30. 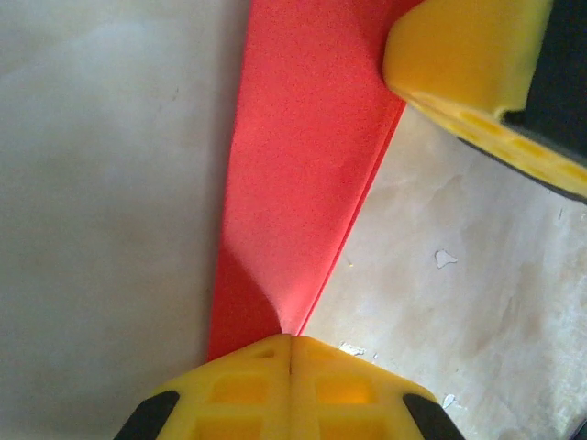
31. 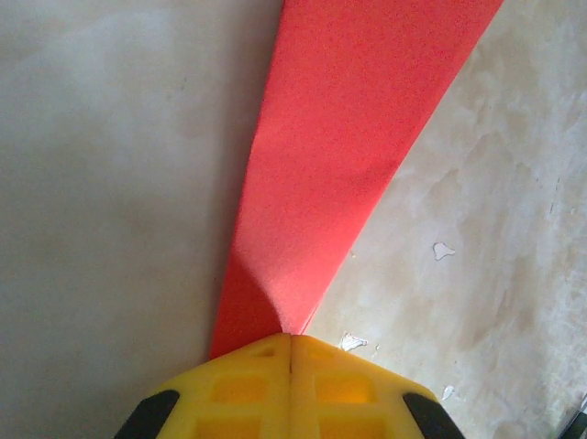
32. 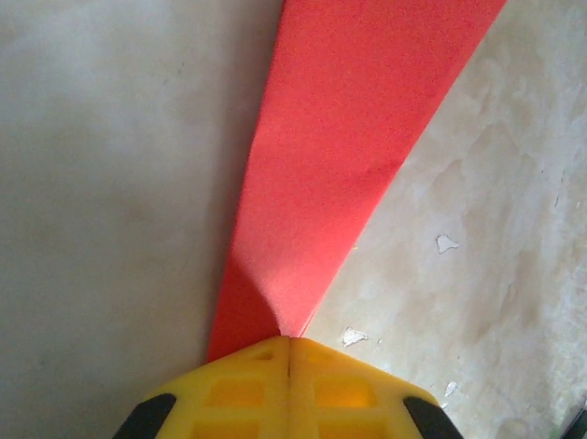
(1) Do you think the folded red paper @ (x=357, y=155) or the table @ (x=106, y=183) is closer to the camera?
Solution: table
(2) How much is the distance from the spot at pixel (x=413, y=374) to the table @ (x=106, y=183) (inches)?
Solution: 5.0
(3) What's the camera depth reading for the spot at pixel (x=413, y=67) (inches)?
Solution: 3.5
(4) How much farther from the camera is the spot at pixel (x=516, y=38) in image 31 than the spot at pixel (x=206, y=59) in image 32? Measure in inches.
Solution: 2.9
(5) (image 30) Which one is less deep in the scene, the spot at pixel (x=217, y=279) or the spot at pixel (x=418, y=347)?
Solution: spot at pixel (x=217, y=279)
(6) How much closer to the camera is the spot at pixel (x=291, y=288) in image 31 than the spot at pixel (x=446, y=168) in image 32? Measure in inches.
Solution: 1.6
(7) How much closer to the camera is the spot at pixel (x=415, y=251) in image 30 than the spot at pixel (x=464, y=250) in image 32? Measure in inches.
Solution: 1.0
